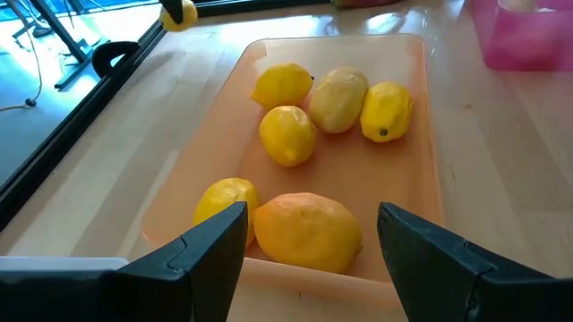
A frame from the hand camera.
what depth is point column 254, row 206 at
21.7 cm from the camera.
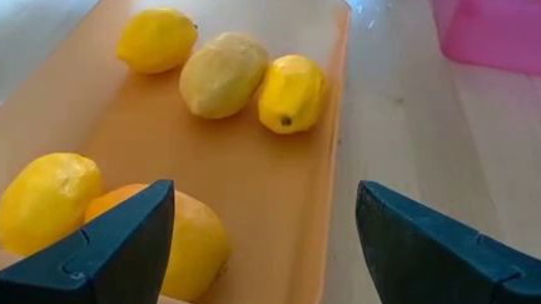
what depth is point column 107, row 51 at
30.8 cm from the camera.
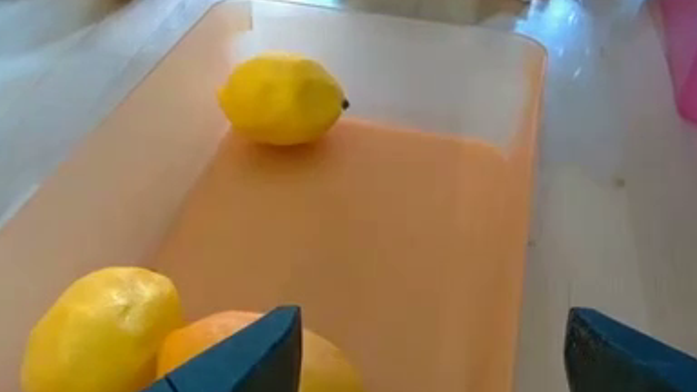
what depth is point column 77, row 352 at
19.7 cm from the camera.
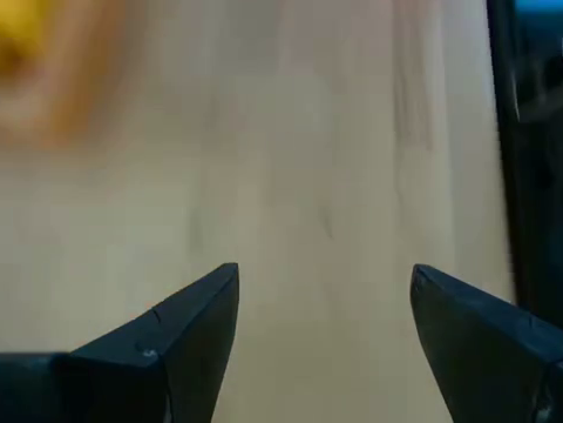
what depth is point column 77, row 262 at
22.5 cm from the camera.
